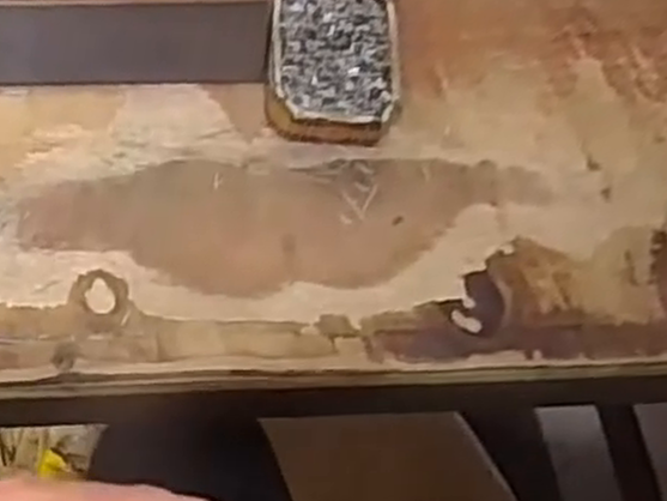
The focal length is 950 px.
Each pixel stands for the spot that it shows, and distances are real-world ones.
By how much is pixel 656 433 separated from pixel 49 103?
30.20 inches

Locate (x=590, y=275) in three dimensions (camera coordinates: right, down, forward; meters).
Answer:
(0.110, 0.014, 0.486)

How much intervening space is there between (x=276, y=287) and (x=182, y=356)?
57mm

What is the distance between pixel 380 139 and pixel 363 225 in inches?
1.96

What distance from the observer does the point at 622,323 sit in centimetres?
47.4

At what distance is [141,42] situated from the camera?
1.606 feet

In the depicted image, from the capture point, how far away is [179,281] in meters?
0.44

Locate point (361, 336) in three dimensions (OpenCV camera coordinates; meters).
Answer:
(0.010, 0.039, 0.441)

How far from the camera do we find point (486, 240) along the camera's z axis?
1.597ft

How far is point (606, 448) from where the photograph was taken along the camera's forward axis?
110.2 cm

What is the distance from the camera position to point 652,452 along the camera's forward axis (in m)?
1.04

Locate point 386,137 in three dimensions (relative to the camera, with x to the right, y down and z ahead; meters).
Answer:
(0.020, -0.053, 0.504)

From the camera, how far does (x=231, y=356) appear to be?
421mm

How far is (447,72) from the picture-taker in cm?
53.2

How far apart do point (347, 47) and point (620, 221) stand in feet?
0.50

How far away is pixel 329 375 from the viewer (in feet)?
1.41
